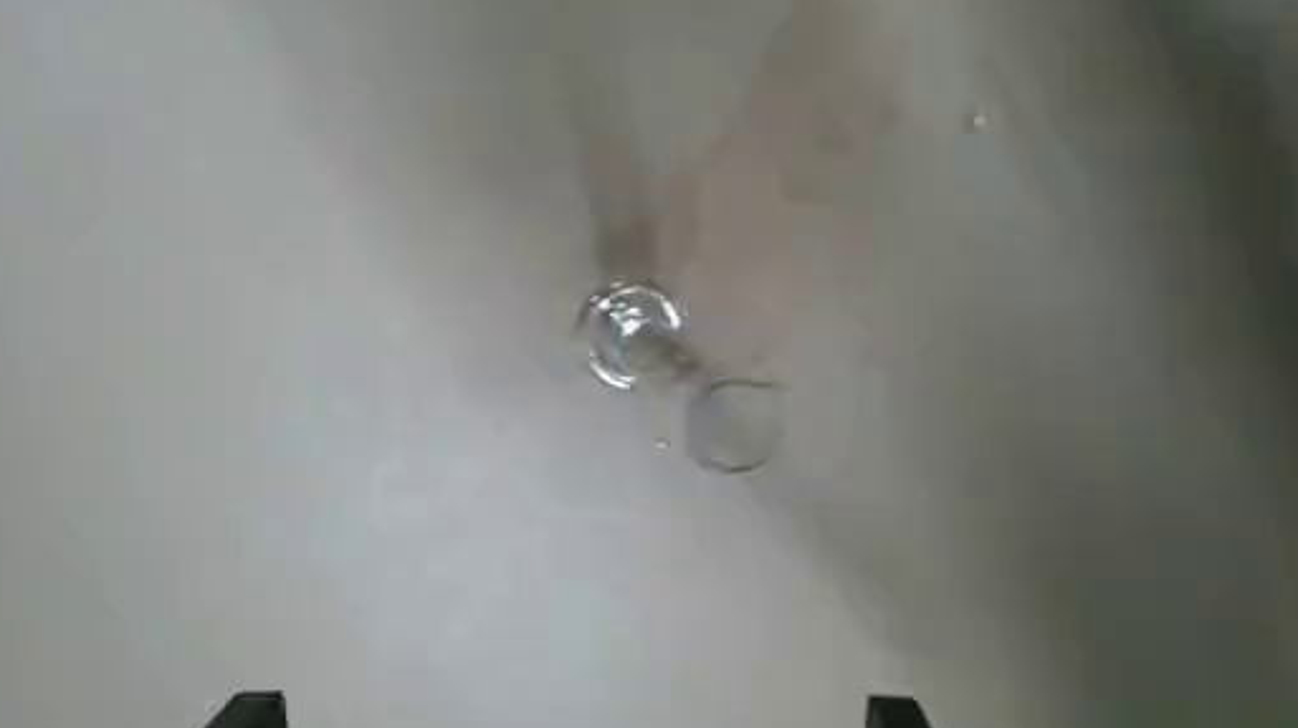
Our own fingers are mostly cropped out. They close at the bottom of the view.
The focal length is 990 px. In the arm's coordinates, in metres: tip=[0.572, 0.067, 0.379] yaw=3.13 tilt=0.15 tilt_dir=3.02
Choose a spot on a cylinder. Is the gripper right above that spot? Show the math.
Cylinder: pixel (631, 334)
Going straight down, the gripper lands at: (526, 383)
Offset right in the picture ~ 0.057 m
Offset up in the picture ~ 0.026 m
Picture right, in the arm's axes = (cos(yaw), sin(yaw)) = (cos(3.13), sin(3.13)) = (-1.000, 0.012)
Picture up, in the arm's axes = (-sin(yaw), cos(yaw)) = (-0.012, -1.000)
Move = offset right * picture right + offset up * picture up = 0.057 * (-1.000, 0.012) + 0.026 * (-0.012, -1.000) = (-0.057, -0.025) m
Goal = tip + move = (0.572, 0.067) + (-0.057, -0.025) = (0.515, 0.042) m
Length of the move = sqrt((-0.057)**2 + (-0.025)**2) = 0.062 m
Lined up (within 0.02 m)? 0.062 >= 0.02, so no
